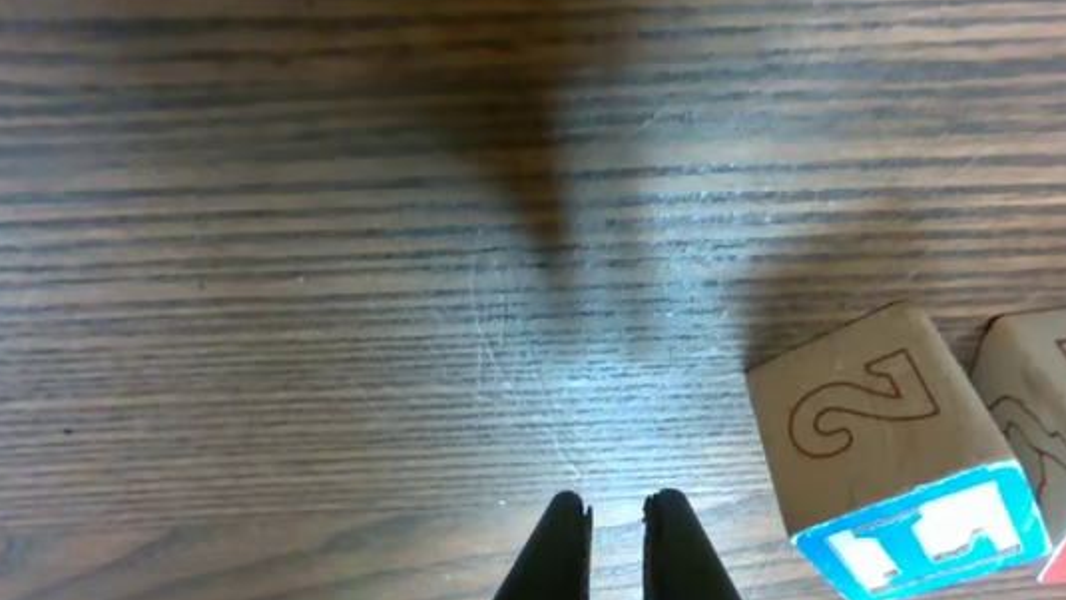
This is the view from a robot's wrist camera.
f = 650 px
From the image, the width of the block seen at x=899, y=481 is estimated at 29mm.
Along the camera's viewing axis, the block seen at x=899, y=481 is 82mm out.
